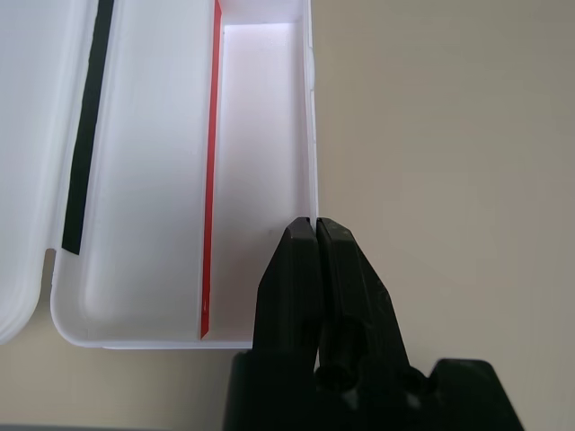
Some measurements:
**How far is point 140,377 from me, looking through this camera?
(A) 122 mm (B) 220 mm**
A

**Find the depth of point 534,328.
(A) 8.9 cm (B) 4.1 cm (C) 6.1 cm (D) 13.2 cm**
D

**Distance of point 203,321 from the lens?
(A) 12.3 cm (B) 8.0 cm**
A

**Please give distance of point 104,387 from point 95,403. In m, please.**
0.006 m

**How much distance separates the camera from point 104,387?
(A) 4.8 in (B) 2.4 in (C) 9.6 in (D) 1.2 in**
A

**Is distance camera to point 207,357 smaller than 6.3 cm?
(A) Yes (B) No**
B

